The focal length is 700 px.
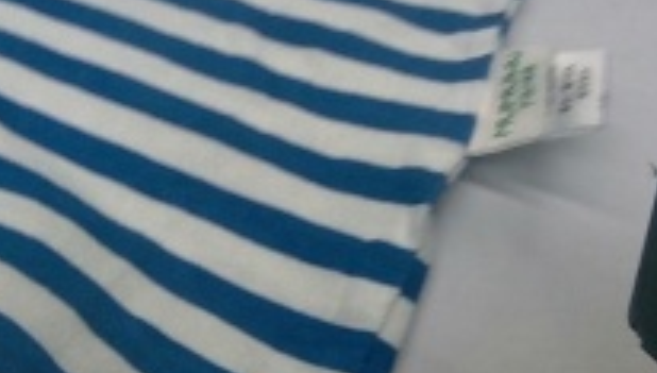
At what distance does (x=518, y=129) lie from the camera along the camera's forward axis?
150mm

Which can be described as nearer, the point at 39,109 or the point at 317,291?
the point at 317,291

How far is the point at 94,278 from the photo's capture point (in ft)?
0.416

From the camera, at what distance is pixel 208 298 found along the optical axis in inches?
4.99

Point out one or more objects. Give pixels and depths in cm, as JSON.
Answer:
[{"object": "small white label", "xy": [534, 97], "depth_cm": 15.5}]

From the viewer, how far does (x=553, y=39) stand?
179 millimetres

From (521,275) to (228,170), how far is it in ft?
0.204

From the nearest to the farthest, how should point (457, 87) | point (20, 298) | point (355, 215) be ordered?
point (20, 298) < point (355, 215) < point (457, 87)

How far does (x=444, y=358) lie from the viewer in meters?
0.123

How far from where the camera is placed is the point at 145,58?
0.556ft

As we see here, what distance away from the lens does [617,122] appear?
0.162 metres

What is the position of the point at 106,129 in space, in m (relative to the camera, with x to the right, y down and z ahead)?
(-0.051, -0.013, 0.154)

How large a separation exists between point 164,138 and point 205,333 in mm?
51

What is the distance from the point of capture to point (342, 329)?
0.406 feet

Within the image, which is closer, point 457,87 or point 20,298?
point 20,298

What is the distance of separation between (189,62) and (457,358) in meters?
0.095

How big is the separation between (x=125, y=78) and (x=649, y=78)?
123 mm

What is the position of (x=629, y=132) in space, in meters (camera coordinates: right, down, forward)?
(0.065, -0.012, 0.160)
